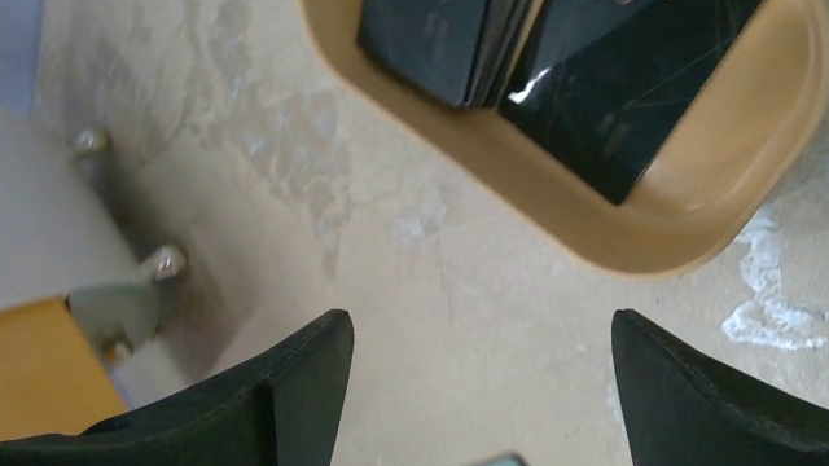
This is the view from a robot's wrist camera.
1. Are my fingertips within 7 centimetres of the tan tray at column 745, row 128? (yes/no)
no
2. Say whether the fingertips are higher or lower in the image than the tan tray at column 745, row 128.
In the image, the fingertips appear lower than the tan tray at column 745, row 128.
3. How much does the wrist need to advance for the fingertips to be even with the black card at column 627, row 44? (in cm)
Something like 9.3 centimetres.
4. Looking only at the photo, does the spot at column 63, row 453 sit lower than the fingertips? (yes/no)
Yes.
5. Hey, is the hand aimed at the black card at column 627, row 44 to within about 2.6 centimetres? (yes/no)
no
